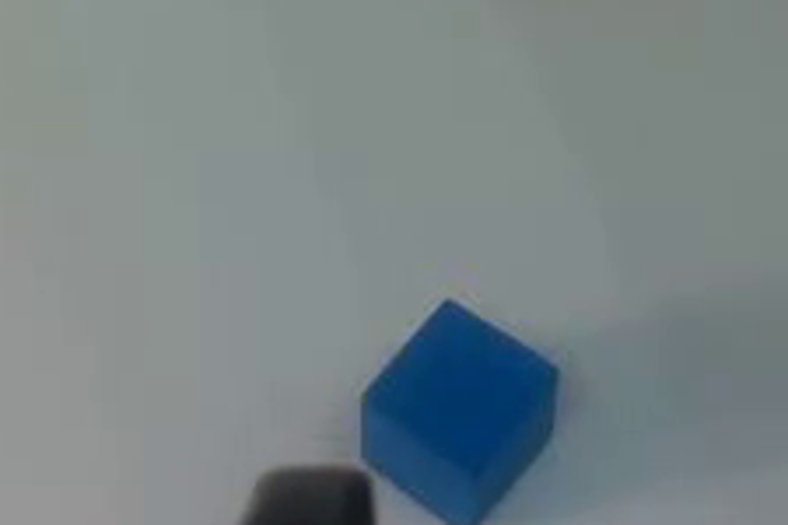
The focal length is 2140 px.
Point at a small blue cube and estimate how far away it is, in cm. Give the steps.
Position in the image: (460, 411)
Opposite edges: (403, 487), (514, 339)
Size in the image = sqrt((514 - 403)**2 + (487 - 339)**2) = 185 px
Physical size ~ 3.7 cm
Distance from the camera = focal length * physical size / size in the image = 2140 * 3.7 / 185 = 42.8 cm
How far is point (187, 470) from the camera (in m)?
0.441
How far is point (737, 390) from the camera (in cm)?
45.2
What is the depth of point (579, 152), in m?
0.494
